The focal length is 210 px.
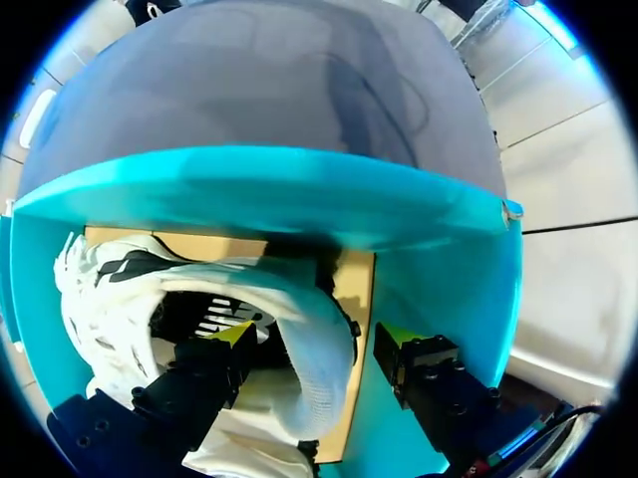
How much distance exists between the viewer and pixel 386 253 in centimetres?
15.9

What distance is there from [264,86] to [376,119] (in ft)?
0.436

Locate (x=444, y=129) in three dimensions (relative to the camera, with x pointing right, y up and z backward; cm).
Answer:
(16.6, 14.9, -20.9)

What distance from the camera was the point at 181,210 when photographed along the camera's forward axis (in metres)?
0.075

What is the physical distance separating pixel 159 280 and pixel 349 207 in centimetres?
8.6

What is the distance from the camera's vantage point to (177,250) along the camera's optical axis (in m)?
0.163

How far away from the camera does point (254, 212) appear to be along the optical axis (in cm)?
7.5

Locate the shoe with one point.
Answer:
(300, 300)

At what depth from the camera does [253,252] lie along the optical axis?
0.559ft

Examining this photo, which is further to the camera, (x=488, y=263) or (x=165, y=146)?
(x=165, y=146)

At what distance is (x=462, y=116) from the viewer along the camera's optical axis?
0.716 ft

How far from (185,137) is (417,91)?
0.977 ft

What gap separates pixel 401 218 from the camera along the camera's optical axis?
6.5 cm

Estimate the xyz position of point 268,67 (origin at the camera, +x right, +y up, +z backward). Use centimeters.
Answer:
(-6.1, 22.0, -18.8)

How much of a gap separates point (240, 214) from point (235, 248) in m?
0.099

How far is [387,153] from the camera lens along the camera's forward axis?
0.196m

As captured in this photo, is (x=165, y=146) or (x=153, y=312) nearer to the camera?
(x=153, y=312)

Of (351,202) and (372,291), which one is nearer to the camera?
(351,202)
